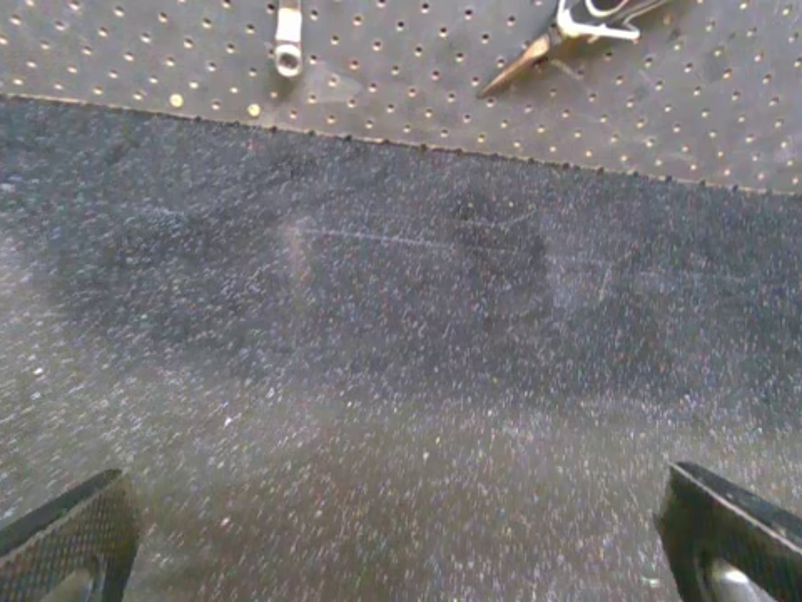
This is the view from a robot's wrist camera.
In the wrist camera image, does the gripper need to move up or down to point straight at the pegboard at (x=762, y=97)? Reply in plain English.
Needs to go up.
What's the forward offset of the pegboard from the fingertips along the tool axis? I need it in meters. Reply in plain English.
Around 0.313 meters to go.
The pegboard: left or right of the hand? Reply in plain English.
right
